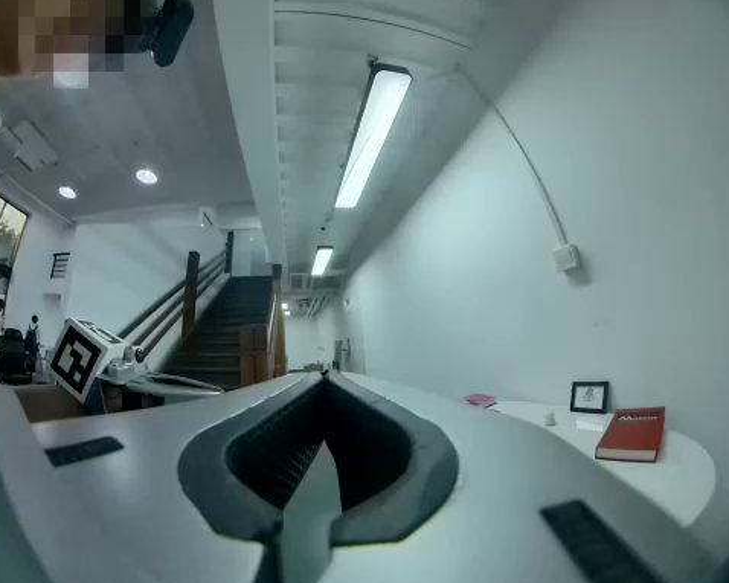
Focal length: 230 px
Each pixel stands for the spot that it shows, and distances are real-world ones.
The point at (321, 290) from the point at (516, 403), distance? -> About 374.7cm
Quick check: how far is the point at (523, 225) from the point at (481, 106)? -> About 70.9cm
i need the depth for the point at (371, 304) -> About 313.1cm
